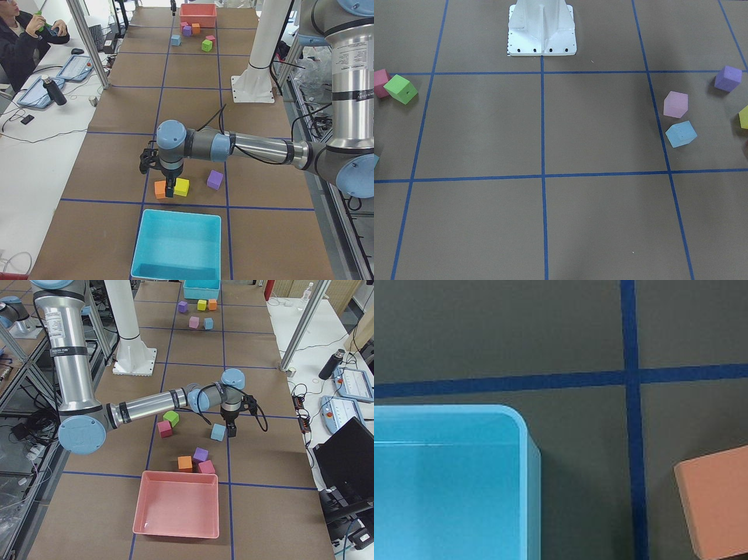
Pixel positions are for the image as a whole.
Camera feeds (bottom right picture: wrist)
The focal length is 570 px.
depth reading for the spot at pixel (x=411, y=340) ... 0.42 m
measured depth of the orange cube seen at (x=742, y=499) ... 0.32 m
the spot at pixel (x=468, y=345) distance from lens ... 0.42 m
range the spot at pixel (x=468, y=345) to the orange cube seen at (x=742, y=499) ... 0.22 m
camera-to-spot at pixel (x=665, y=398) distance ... 0.40 m
